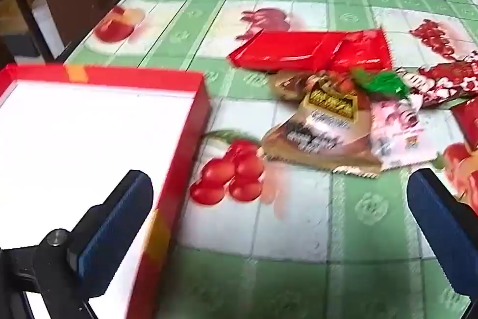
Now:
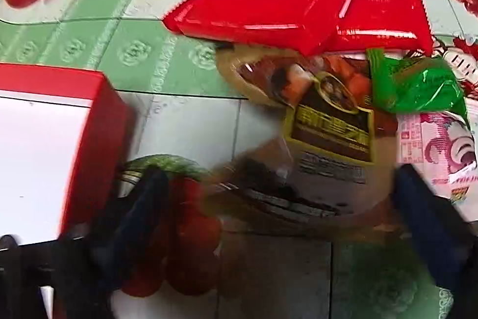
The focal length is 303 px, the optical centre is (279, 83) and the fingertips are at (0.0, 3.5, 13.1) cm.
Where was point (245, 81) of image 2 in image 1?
[283, 89]
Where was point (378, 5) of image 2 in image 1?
[358, 46]
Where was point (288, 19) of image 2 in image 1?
[304, 54]
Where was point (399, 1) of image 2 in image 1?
[372, 43]
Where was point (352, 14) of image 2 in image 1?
[342, 52]
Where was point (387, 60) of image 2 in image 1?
[362, 72]
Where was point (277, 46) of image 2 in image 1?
[298, 70]
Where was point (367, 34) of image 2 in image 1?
[351, 61]
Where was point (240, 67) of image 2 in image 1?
[281, 83]
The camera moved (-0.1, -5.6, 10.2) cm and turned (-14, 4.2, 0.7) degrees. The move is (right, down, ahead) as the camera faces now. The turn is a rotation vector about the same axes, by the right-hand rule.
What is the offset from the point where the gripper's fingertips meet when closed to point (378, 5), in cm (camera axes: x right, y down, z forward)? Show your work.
In image 1: (358, 46)
Lens distortion: small
Without the rotation = (358, 46) rotated by (14, -4.2, -0.7) degrees = (338, -33)
Disparity in x = 338 - 378 = -40 px
Pixels from centre = 338 - 279 = 59 px
Depth = (focal length × move right - pixels from centre × move ahead) / disparity = (303 × (-0.1) - 59 × 10.2) / (-40) = (-30.3 - 601.8) / (-40) = -632.1 / (-40) = 15.8 cm
Right of the camera ≈ 5.5 cm
Down from the camera ≈ -4.3 cm
Offset = (right, down, depth) - fingertips = (5.5, -4.3, 15.8) - (0.0, 3.5, 13.1) = (5.5, -7.8, 2.7) cm
Would the fingertips close on that exact spot? no
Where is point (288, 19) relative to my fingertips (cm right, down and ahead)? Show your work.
In image 1: (304, 54)
Lens distortion: small
Without the rotation = (304, 54) rotated by (14, -4.2, -0.7) degrees = (282, -24)
Disparity in y = -24 - 19 = -43 px
Pixels from centre = -24 - 83 = -107 px
Depth = (focal length × move down - pixels from centre × move ahead) / disparity = (303 × (-5.6) - (-107) × 10.2) / (-43) = (-1696.8 - (-1091.4)) / (-43) = -605.4 / (-43) = 14.1 cm
Right of the camera = (x - centre x) × depth / focal length = (288 - 279) × 14.1 / 303 = 0.4 cm
Down from the camera = (y - centre y) × depth / focal length = (19 - 83) × 14.1 / 303 = -3.0 cm
Offset = (right, down, depth) - fingertips = (0.4, -3.0, 14.1) - (0.0, 3.5, 13.1) = (0.4, -6.5, 1.0) cm
Would the fingertips close on that exact spot? no
